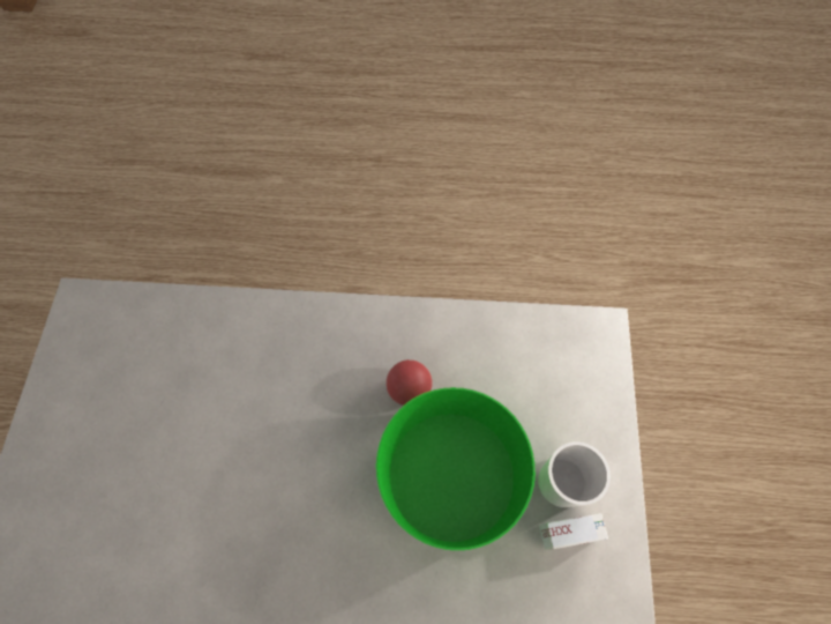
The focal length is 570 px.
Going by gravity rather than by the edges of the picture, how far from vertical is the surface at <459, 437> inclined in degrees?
90
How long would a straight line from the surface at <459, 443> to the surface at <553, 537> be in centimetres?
16
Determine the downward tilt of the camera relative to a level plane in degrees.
67
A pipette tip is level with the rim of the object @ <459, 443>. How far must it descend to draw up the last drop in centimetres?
9
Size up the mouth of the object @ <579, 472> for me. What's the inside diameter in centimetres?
6
